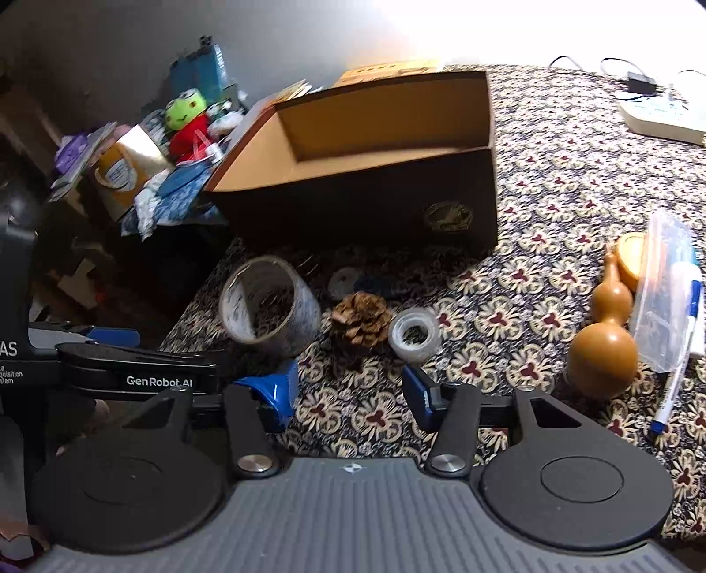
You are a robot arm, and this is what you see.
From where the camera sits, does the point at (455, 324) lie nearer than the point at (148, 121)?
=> Yep
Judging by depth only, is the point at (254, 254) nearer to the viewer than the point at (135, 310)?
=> Yep
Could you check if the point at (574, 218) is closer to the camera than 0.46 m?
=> Yep
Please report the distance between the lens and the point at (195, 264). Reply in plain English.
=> 1.243 m from the camera.
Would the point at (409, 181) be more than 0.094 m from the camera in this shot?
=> Yep
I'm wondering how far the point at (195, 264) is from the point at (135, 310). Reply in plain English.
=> Around 0.517 m, point to point.
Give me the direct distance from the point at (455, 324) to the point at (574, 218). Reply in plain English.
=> About 0.165 m apart.
